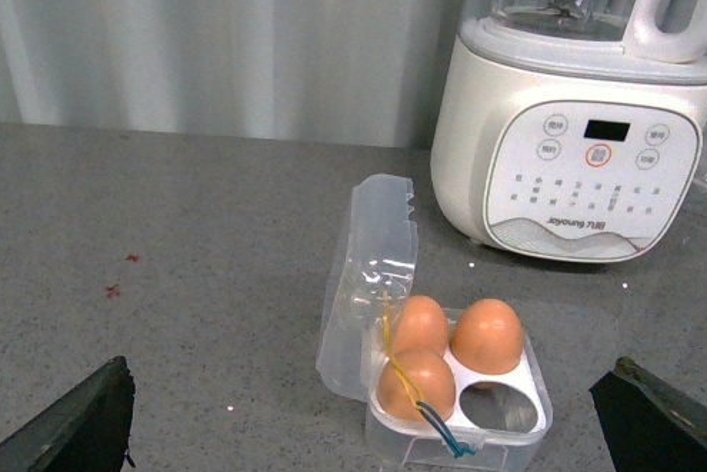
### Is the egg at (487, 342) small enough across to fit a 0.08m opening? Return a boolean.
True

